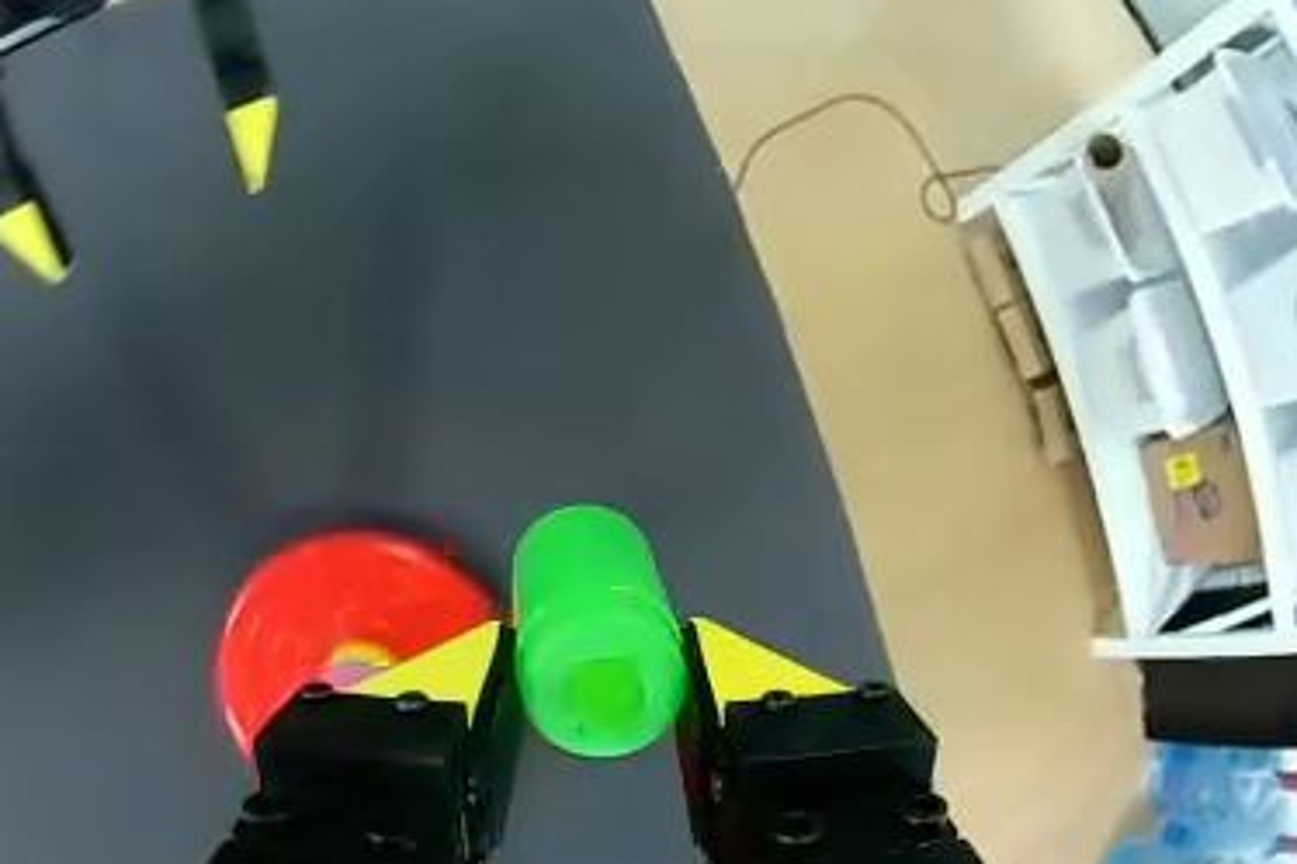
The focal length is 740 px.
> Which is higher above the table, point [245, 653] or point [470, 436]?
Point [245, 653].
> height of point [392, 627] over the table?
Approximately 0.9 inches.
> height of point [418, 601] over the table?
Approximately 0.9 inches.
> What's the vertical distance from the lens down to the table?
Approximately 17.1 inches.
